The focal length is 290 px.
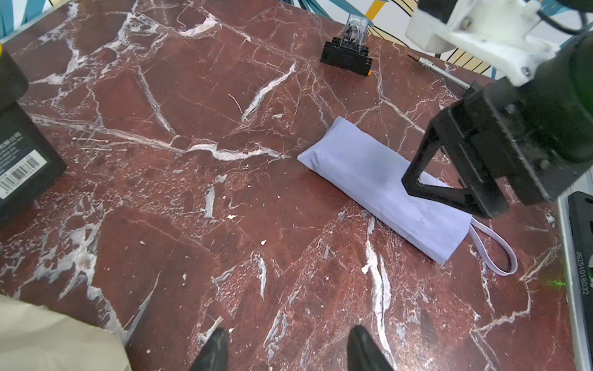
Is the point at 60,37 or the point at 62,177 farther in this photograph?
the point at 60,37

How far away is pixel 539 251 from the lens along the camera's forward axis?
0.33 meters

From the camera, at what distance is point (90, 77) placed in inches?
13.86

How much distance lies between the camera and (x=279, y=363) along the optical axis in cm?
24.3

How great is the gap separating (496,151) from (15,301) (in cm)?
35.3

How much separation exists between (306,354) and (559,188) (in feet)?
0.67

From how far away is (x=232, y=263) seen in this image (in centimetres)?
27.3

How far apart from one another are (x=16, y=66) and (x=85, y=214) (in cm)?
13.1

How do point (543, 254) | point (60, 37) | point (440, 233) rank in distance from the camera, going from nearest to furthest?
point (440, 233), point (543, 254), point (60, 37)

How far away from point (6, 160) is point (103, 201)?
0.256ft

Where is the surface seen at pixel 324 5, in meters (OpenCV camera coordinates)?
(0.050, -0.302, 0.514)

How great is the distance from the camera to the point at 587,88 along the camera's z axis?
0.15 meters

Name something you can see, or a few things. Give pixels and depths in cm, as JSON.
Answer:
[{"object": "thin metal pin", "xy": [436, 68], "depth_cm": 44.4}]

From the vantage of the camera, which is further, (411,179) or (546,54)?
(411,179)

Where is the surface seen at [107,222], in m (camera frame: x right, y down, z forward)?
(-0.179, 0.032, 0.274)

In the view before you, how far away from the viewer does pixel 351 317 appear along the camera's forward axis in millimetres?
267

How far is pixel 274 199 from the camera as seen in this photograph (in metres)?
0.31

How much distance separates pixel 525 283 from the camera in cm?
30.7
